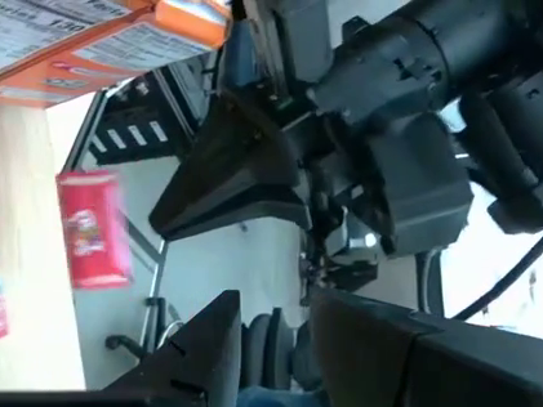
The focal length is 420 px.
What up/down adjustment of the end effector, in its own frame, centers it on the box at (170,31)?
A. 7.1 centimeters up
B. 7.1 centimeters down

A

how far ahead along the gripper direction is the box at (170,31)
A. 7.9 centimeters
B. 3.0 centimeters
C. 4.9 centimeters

C

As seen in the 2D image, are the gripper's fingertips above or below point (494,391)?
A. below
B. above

B

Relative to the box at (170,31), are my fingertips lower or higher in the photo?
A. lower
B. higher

A

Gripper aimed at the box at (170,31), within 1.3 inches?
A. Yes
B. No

B

